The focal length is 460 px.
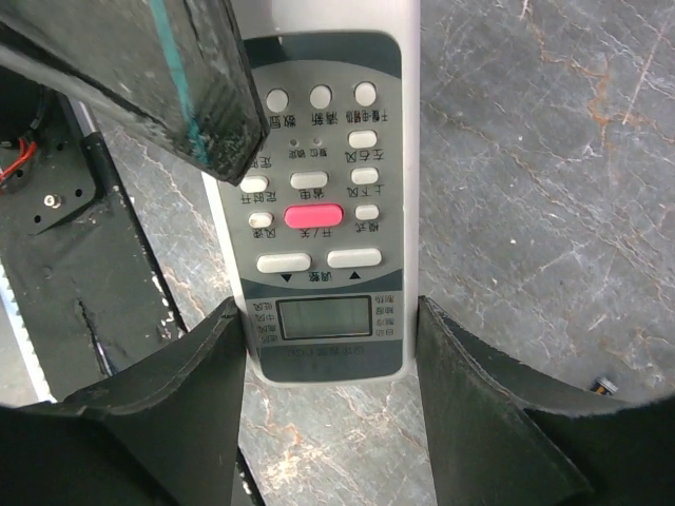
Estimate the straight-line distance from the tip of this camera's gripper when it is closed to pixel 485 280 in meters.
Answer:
0.156

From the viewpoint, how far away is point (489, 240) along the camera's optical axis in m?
0.276

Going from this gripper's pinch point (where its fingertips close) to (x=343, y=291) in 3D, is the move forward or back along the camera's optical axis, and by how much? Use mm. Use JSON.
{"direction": "back", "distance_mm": 28}

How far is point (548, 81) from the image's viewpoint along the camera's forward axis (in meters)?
0.274

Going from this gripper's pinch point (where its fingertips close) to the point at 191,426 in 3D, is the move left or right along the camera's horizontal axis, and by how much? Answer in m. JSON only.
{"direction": "left", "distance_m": 0.026}

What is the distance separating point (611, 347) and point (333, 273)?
0.215 metres

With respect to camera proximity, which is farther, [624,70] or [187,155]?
[624,70]

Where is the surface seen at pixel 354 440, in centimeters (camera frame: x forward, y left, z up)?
(28.7, -1.1, -11.8)

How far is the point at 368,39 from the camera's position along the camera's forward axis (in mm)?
95

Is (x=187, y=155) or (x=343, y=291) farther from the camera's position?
(x=343, y=291)

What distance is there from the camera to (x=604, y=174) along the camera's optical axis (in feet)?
0.867

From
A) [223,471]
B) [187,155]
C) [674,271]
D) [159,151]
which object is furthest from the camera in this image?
[159,151]

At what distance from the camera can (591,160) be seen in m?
0.266

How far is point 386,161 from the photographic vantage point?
0.349 ft

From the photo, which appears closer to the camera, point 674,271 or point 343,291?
point 343,291

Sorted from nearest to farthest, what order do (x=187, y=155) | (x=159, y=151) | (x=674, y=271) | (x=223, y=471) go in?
(x=187, y=155) → (x=223, y=471) → (x=674, y=271) → (x=159, y=151)

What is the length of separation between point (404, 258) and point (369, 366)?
0.118 ft

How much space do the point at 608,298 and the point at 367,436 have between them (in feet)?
0.542

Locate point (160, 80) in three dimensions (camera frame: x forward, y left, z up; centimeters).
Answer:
(7.4, 2.9, 2.8)

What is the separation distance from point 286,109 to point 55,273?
12.48 inches

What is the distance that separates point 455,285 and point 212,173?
219 mm

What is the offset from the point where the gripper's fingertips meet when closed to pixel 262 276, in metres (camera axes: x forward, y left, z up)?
(-0.030, 0.018, 0.011)

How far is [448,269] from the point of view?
0.921ft

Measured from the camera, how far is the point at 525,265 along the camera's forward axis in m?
0.271

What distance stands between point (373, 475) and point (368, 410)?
0.040 metres

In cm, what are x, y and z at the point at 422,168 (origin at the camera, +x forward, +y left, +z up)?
(28.8, -5.4, 5.4)

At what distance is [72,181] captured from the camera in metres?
0.335
